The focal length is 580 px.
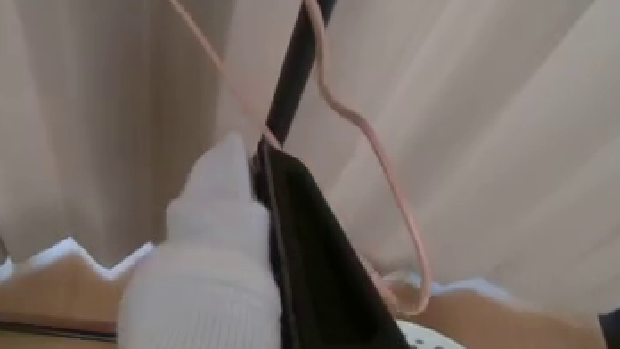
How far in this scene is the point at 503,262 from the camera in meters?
1.298

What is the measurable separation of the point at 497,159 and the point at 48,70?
2.242ft

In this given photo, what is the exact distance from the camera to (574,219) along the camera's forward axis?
3.717 feet

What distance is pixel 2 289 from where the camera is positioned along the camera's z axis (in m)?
1.194

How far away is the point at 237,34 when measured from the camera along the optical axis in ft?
2.310

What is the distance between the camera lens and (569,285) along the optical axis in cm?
138.9

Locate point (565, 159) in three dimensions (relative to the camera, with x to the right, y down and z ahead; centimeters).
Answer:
(38.1, -2.2, 96.2)

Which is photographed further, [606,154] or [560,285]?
[560,285]

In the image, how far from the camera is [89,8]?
673mm

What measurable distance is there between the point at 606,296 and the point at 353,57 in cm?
98.8

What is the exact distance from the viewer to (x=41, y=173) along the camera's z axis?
1.008m

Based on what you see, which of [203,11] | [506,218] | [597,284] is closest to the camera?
[203,11]

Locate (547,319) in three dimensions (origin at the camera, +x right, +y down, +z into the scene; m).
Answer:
(0.566, 0.354, 1.517)

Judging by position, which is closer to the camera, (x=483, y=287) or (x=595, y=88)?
(x=595, y=88)

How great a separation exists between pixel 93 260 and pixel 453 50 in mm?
920

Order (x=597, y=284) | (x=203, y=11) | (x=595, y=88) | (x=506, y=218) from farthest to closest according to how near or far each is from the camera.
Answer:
(x=597, y=284)
(x=506, y=218)
(x=595, y=88)
(x=203, y=11)

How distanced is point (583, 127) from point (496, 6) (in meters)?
0.275

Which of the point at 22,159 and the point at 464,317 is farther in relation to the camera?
the point at 464,317

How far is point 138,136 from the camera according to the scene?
93.8 centimetres

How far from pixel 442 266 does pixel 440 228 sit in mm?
187

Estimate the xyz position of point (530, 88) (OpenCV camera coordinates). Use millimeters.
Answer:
(279, -111, 817)

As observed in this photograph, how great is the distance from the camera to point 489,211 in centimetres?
110.6

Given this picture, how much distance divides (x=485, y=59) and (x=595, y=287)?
2.695 ft
